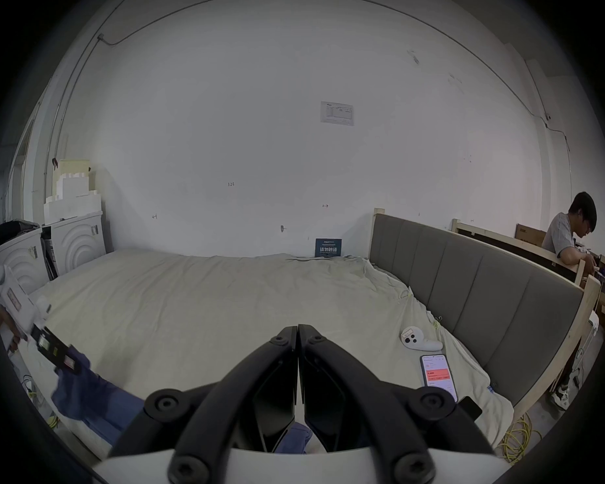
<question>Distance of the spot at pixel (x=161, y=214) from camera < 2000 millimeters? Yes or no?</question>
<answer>yes</answer>
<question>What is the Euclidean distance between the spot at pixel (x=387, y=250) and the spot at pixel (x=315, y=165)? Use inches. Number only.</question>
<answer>26.3</answer>
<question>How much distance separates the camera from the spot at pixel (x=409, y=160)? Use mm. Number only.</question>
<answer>1126</answer>
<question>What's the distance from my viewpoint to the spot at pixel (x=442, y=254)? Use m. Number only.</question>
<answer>0.511</answer>
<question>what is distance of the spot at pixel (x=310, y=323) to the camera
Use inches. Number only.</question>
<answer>21.1</answer>
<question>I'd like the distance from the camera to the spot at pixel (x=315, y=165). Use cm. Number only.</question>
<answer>111.3</answer>
